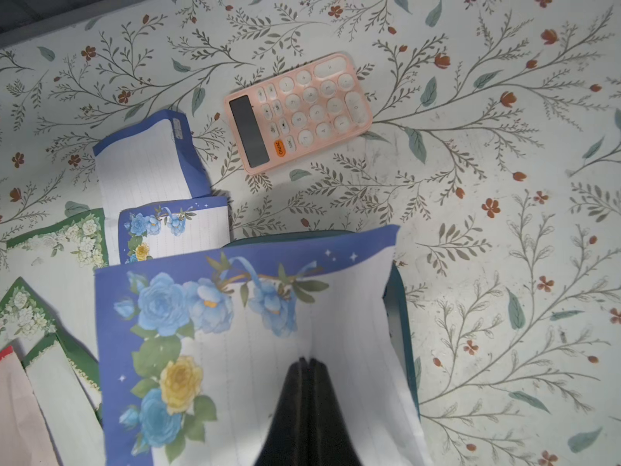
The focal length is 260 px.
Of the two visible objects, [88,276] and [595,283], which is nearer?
[595,283]

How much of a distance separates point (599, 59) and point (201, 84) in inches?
16.34

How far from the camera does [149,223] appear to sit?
281 millimetres

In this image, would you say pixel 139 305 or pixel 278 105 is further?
pixel 278 105

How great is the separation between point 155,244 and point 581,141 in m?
0.439

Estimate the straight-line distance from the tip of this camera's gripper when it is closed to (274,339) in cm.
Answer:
1.9

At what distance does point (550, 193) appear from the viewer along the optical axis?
0.820ft

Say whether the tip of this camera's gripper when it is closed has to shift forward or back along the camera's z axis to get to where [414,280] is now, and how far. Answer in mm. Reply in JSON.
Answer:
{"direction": "forward", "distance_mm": 159}

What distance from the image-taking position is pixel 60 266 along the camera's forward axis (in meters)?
0.290

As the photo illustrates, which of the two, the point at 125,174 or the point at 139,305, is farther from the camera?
the point at 125,174

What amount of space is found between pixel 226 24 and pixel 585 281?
1.462ft

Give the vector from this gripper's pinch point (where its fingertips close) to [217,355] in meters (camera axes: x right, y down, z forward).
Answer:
(-0.035, -0.007, 0.001)

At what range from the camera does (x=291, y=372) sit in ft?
0.283

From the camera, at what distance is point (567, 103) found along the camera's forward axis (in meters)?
0.256

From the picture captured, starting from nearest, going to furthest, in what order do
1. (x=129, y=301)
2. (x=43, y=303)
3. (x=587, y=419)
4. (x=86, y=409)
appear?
(x=129, y=301) < (x=587, y=419) < (x=86, y=409) < (x=43, y=303)

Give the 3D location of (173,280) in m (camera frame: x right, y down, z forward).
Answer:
(-0.052, 0.017, 0.100)

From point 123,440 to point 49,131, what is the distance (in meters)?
0.377

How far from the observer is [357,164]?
271 millimetres

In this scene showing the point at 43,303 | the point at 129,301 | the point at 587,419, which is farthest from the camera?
the point at 43,303

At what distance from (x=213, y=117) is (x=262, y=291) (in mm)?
256

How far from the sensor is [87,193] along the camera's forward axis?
0.298 m

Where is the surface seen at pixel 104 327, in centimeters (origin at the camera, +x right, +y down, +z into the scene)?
(-7.5, 3.2, 9.6)

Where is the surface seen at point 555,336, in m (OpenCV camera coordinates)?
(0.223, 0.088, 0.238)

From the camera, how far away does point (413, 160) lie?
26.6cm

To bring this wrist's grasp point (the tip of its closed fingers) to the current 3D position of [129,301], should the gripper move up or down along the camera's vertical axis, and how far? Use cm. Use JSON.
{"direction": "up", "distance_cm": 2.5}

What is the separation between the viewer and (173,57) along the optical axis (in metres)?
0.304

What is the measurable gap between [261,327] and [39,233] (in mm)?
354
